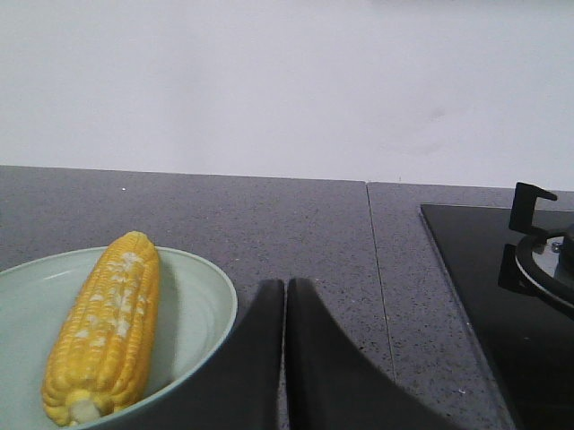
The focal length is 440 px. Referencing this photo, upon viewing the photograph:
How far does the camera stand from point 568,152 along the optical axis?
59.5 centimetres

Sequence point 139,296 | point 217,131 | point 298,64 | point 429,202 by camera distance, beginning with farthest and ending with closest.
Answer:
point 217,131 → point 298,64 → point 429,202 → point 139,296

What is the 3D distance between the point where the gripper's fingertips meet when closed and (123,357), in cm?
14.0

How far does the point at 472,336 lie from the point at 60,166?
626 millimetres

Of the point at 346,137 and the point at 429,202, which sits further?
the point at 346,137

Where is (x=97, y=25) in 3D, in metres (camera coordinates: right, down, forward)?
(-0.257, -0.239, 0.613)

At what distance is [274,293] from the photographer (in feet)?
0.348

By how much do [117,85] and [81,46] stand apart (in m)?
0.069

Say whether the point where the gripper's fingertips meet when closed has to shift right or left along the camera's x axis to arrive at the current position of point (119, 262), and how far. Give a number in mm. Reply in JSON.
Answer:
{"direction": "left", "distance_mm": 108}

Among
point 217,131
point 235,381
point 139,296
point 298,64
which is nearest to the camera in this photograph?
point 235,381

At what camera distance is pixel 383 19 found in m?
0.561

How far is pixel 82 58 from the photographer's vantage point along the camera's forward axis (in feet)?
2.073

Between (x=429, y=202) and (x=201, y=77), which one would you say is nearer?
(x=429, y=202)

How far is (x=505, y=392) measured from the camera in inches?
10.07

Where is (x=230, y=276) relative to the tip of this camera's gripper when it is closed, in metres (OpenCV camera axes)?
(-0.047, 0.035, 0.257)

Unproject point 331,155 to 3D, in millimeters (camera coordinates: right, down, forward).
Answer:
(65, -64, 633)

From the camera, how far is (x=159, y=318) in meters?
0.313

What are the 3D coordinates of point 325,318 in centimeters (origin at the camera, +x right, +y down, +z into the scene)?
(0.8, 2.5, 9.4)

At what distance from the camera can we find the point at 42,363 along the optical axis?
0.885ft

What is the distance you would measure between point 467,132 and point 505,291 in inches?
12.13

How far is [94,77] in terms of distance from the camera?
64.0 centimetres

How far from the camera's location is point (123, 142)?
0.670 m

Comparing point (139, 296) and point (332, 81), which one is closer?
point (139, 296)

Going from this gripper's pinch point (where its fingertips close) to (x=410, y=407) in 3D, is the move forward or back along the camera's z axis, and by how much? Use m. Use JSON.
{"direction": "back", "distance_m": 0.056}

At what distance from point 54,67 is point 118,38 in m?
0.110

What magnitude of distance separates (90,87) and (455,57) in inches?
19.80

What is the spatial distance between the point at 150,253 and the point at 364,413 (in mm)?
277
